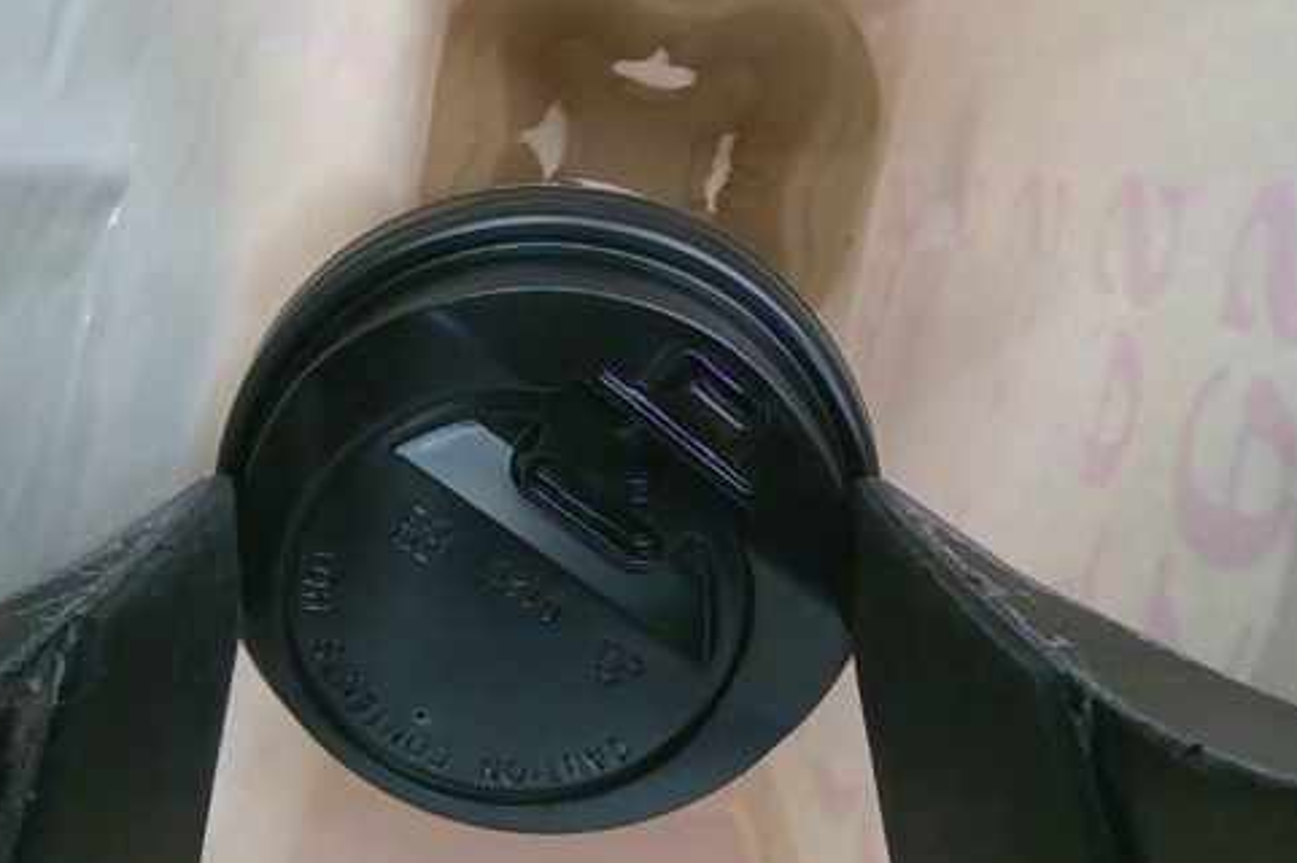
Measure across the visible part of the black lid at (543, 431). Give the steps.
Real size ≈ 8.1 cm
Opposite edges: (508, 189), (601, 827)
Size in the image = √((601 − 508)² + (827 − 189)²) = 645 px
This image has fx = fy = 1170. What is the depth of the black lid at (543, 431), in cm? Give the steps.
Distance from the camera = focal length × real size / size in the image = 1170 × 8.1 / 645 = 14.7 cm
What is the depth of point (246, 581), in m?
0.140
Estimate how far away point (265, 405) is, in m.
0.140
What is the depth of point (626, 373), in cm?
13.5
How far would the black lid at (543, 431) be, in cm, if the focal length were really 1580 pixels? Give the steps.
Distance from the camera = focal length × real size / size in the image = 1580 × 8.1 / 645 = 19.8 cm
